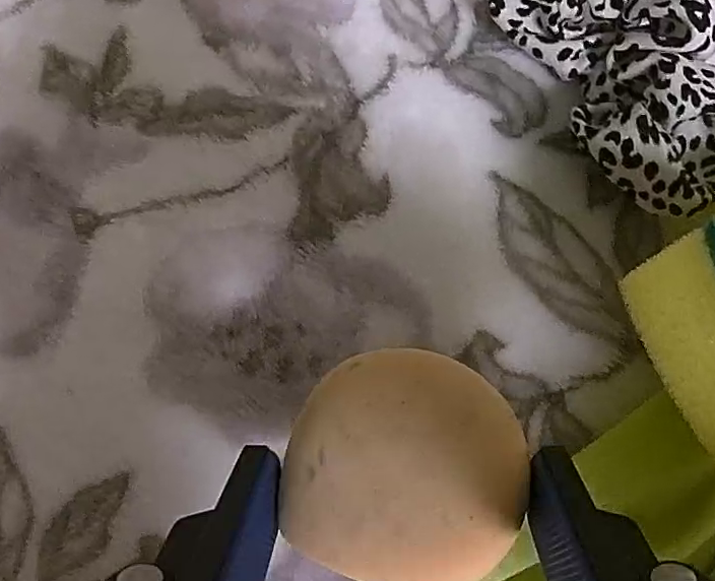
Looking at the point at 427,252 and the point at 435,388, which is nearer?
the point at 435,388

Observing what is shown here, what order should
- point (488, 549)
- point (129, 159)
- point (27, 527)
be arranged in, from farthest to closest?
point (129, 159)
point (27, 527)
point (488, 549)

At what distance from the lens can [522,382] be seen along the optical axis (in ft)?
0.53

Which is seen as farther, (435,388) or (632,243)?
(632,243)

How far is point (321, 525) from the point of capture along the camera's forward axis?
0.365ft

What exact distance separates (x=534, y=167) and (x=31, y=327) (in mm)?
148

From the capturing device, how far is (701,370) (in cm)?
11.2

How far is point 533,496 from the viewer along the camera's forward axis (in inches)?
4.48

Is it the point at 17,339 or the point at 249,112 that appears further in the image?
the point at 249,112

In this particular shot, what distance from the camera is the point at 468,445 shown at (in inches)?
4.41

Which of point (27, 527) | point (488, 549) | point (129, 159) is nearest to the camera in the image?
point (488, 549)

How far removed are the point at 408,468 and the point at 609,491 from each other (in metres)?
0.07

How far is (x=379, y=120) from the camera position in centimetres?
17.3

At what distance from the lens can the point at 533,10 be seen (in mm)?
168

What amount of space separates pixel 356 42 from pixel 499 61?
0.04 m

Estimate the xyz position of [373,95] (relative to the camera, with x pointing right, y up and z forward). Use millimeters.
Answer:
(4, 56, 175)

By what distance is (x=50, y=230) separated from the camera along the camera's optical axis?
0.16 meters

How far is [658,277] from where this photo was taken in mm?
118

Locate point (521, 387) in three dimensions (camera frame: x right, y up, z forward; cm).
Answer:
(4.3, -2.6, 16.0)

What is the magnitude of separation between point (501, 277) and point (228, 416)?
0.08 meters

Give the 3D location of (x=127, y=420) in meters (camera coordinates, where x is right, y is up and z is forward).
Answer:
(-0.058, -0.032, 0.148)

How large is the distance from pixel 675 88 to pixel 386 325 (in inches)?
3.94

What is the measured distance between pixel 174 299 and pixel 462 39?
11.7 cm
